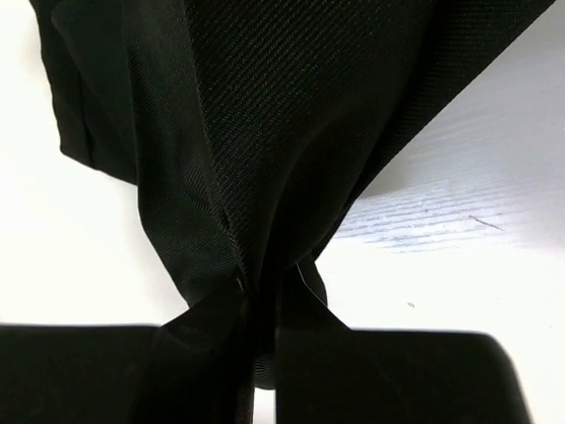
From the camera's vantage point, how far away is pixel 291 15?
76mm

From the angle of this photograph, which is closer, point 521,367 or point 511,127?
point 511,127

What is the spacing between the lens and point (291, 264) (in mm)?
118

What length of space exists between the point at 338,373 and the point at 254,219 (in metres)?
0.068

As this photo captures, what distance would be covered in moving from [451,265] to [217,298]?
6.64 inches

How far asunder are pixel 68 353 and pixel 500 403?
0.114ft

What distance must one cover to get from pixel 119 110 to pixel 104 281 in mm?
225

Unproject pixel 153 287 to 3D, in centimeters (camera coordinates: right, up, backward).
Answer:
(-11.9, -6.9, -37.0)

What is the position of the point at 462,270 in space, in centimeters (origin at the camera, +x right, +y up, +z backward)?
(10.1, -3.3, -22.1)

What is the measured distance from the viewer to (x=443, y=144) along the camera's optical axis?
196 mm

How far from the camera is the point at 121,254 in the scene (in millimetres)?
370

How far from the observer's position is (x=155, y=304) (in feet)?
1.252

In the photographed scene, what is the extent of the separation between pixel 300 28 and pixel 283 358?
6.5cm

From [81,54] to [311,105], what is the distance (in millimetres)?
201

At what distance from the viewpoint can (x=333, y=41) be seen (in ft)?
0.263

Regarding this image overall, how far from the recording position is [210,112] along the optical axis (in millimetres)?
84

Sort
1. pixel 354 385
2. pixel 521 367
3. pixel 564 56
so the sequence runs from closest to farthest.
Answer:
pixel 354 385 < pixel 564 56 < pixel 521 367

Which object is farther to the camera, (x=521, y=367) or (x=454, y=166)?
(x=521, y=367)

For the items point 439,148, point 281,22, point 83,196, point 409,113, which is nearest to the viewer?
point 281,22

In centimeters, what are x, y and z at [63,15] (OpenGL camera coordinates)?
(-12.3, 11.0, -22.1)

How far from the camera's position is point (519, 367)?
0.762 ft

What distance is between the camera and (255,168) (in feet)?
0.297
